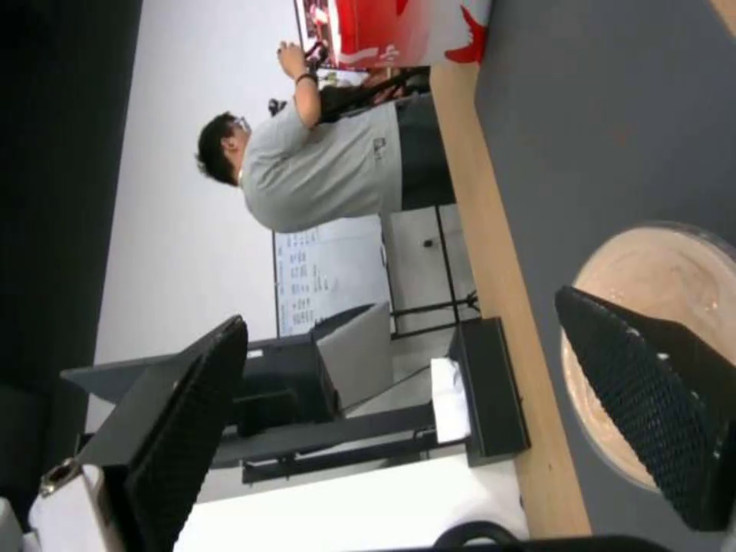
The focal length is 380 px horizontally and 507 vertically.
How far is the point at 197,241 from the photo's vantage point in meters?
3.398

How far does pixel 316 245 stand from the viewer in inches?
127.84

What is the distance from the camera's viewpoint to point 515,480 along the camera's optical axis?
77.8 cm

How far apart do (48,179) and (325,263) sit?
2614 mm

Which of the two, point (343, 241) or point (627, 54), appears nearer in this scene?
point (627, 54)

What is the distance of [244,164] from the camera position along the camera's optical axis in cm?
147.3

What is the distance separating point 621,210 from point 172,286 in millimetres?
3492

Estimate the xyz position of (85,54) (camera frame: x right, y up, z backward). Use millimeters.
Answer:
(-2898, 1790, -3792)

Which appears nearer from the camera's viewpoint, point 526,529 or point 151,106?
point 526,529

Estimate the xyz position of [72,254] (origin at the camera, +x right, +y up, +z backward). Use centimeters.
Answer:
(-255.4, 20.1, -320.3)

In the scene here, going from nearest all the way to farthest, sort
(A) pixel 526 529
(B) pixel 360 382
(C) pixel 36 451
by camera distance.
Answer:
(A) pixel 526 529, (B) pixel 360 382, (C) pixel 36 451

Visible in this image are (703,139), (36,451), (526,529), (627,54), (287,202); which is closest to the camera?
(703,139)

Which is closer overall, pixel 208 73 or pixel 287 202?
pixel 287 202

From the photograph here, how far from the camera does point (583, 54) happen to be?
0.431 m

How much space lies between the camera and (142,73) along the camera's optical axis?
400.1cm

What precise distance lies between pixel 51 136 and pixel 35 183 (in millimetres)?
399

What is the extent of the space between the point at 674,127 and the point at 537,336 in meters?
0.350

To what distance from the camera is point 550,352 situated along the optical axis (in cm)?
58.5

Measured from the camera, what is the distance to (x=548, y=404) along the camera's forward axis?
2.001 ft

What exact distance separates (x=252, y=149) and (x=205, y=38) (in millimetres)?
3461

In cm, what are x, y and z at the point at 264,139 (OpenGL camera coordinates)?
(-39.2, 41.5, -141.8)

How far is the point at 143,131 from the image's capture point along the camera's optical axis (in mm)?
3766

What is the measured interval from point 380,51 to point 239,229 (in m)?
3.074
